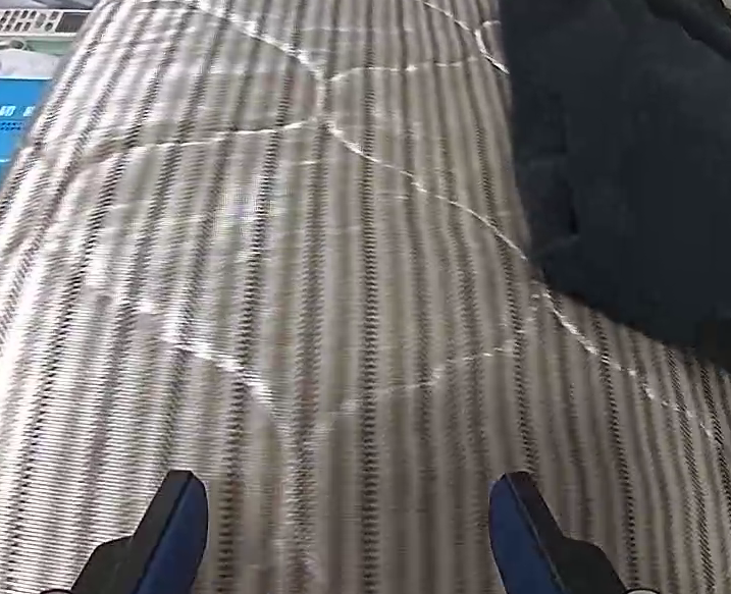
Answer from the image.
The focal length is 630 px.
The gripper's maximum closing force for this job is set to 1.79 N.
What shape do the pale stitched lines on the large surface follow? Wavy, branching curves
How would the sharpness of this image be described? Slightly soft and grainy
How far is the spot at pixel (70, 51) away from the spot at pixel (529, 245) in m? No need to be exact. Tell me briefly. It's about 0.19 metres.
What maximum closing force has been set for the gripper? 1.79 N
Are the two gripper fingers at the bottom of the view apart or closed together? The two gripper fingers are apart.
